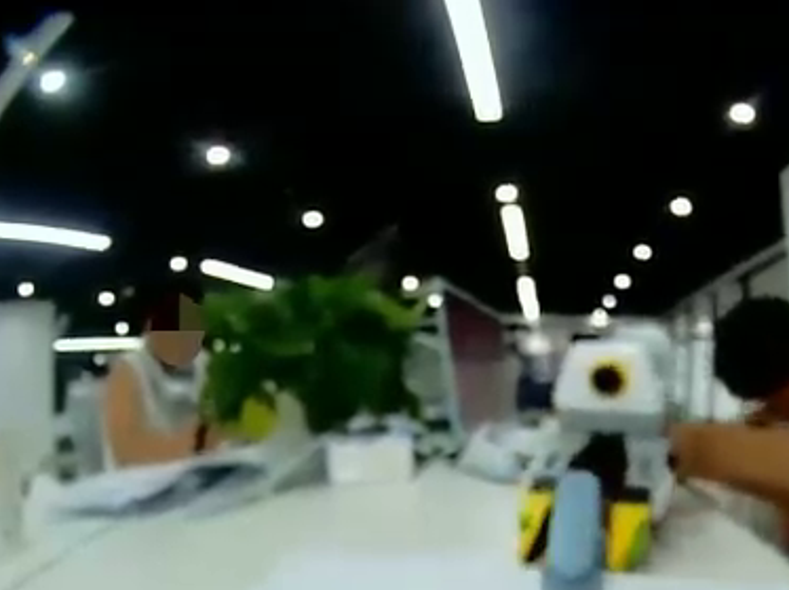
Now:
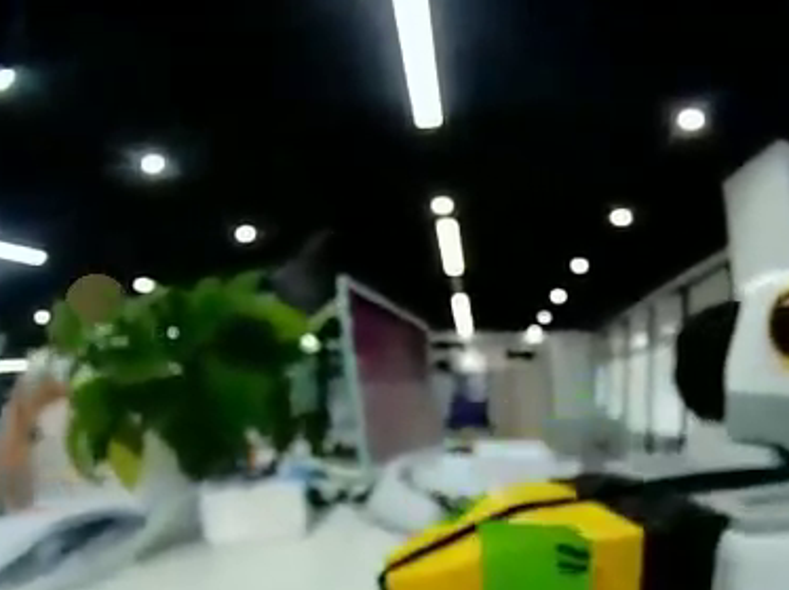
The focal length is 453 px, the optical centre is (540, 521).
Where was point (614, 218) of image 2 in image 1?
[675, 207]
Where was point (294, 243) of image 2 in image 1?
[365, 231]
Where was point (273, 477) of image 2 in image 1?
[385, 434]
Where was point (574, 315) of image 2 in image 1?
[639, 299]
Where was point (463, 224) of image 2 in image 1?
[526, 211]
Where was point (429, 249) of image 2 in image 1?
[495, 235]
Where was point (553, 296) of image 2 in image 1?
[617, 281]
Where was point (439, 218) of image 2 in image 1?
[503, 205]
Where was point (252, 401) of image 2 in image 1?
[372, 373]
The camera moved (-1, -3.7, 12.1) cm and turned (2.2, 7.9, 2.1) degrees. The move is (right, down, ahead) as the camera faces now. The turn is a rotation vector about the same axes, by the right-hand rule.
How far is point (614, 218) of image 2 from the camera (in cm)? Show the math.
In image 1: (675, 207)
Lens distortion: too large to triangulate
Depth ≈ 321.6 cm
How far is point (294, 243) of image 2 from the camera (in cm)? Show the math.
In image 1: (365, 231)
Lens distortion: too large to triangulate
Depth ≈ 337.2 cm
